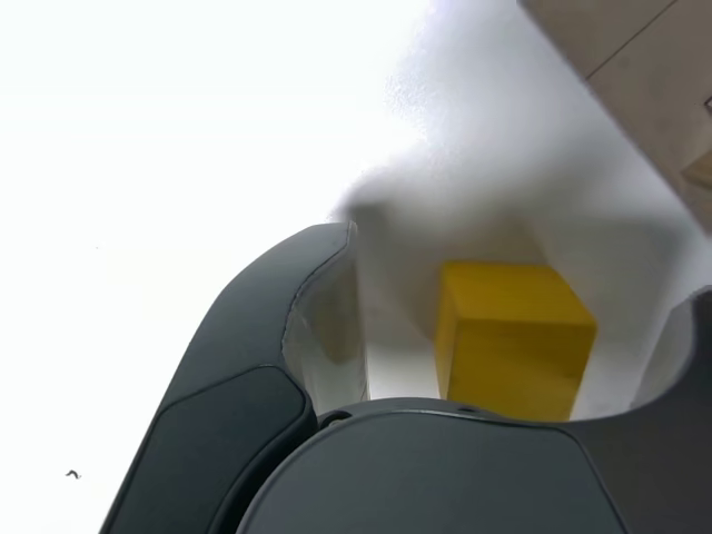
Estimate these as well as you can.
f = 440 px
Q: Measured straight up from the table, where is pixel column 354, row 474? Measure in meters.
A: roughly 0.111 metres
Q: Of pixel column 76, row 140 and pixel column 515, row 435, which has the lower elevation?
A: pixel column 76, row 140
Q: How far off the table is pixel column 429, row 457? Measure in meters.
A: roughly 0.109 metres
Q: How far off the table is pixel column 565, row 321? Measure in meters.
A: roughly 0.040 metres
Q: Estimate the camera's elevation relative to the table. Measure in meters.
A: roughly 0.150 metres
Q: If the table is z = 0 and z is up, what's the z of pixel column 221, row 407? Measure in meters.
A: roughly 0.099 metres
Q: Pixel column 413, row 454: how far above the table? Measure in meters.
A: roughly 0.109 metres
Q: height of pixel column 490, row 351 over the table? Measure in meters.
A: roughly 0.042 metres
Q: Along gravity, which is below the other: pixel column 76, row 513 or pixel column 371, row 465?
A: pixel column 76, row 513
